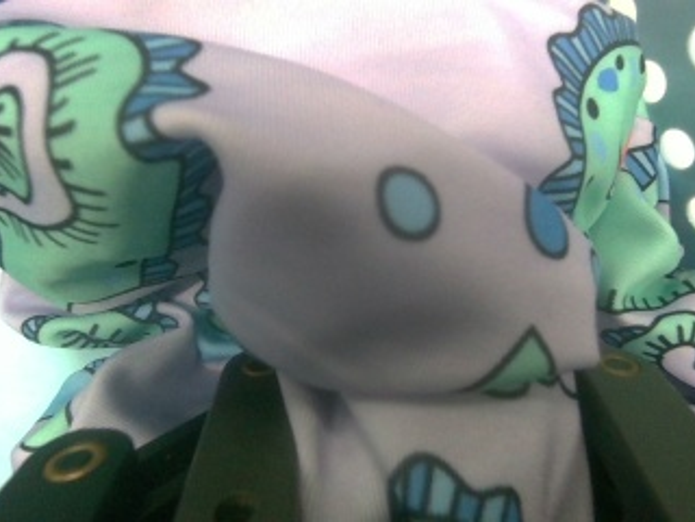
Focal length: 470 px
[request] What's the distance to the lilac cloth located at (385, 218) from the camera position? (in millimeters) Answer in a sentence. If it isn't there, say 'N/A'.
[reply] The lilac cloth located at (385, 218) sits about 61 mm away.
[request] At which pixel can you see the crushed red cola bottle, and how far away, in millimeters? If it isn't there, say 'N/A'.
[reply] N/A
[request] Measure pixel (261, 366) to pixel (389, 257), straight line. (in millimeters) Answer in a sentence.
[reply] It comes to 30 mm.
